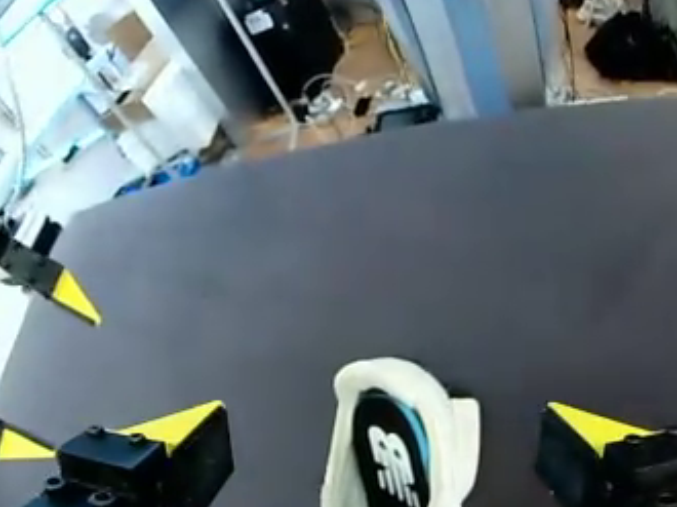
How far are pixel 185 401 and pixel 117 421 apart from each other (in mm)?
123

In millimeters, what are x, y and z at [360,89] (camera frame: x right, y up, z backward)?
(96, 822, -2069)

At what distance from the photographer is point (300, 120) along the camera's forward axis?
208.8cm

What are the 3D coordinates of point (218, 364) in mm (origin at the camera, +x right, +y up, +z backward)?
(-133, -121, -454)

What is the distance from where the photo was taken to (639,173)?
356mm

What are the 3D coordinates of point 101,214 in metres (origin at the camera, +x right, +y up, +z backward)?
(-0.500, 0.078, -0.813)

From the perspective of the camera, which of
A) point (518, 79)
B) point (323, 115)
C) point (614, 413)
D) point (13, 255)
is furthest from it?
point (323, 115)

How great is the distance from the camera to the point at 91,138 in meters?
3.661

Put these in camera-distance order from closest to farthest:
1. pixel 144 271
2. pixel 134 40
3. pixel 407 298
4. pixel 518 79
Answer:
pixel 407 298, pixel 144 271, pixel 518 79, pixel 134 40

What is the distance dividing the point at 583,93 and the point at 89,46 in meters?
3.205

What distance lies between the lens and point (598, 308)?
311mm

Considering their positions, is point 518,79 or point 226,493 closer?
point 226,493

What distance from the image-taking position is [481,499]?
0.893ft

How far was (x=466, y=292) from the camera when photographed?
37.6 centimetres

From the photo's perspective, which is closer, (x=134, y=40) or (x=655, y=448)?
(x=655, y=448)

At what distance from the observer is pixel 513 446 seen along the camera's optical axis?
28.4 cm

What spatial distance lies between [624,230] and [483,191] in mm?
153

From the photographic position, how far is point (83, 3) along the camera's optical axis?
2453 millimetres

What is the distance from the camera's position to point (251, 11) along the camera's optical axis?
1.875 metres

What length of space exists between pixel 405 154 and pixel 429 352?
254 mm

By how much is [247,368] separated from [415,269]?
0.200 m

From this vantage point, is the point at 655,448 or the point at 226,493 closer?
the point at 655,448

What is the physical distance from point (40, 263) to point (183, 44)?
6.020 ft
